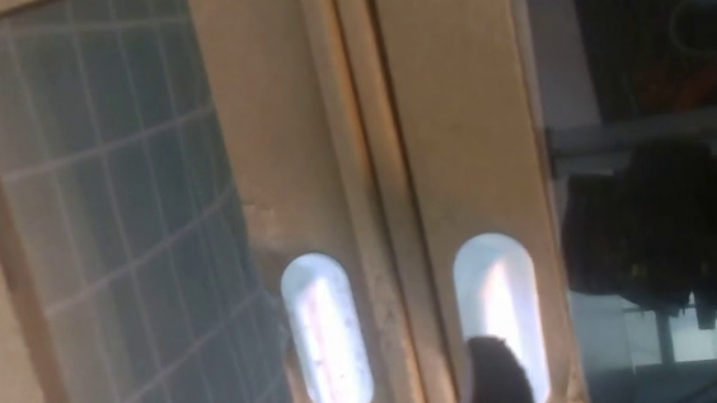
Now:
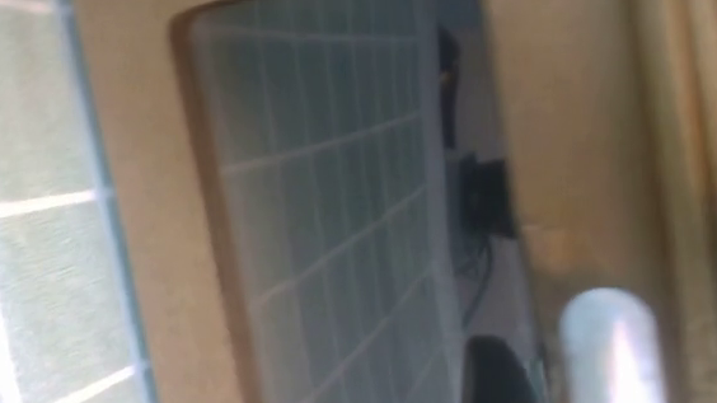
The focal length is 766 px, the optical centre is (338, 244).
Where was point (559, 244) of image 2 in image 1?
[272, 220]
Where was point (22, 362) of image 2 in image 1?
out of view
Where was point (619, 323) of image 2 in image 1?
[321, 281]
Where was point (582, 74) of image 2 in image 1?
[269, 76]
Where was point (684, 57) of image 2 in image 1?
[340, 59]
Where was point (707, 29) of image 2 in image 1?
[353, 35]
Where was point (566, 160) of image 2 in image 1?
[267, 149]
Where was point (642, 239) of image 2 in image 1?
[330, 210]
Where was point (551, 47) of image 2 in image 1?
[242, 55]
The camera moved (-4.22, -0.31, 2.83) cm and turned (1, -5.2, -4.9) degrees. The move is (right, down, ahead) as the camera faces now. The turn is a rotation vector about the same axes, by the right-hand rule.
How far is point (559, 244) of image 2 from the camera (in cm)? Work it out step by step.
Match in image 1: (272, 220)
Lens distortion: small
Corrected for the turn = (272, 220) rotated by (-1, 5.2, 4.9) degrees = (343, 231)
Disparity in x = 343 - 559 = -216 px
Pixels from centre = 343 - 338 = 5 px
Depth = (focal length × move right - pixels from centre × move ahead) / disparity = (766 × (-4.22) - 5 × 2.83) / (-216) = (-3232.52 - 14.15) / (-216) = -3246.67 / (-216) = 15.0 cm
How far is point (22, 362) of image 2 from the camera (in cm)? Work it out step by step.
Match in image 1: out of view, so can't triangulate
Depth ≈ 18.3 cm
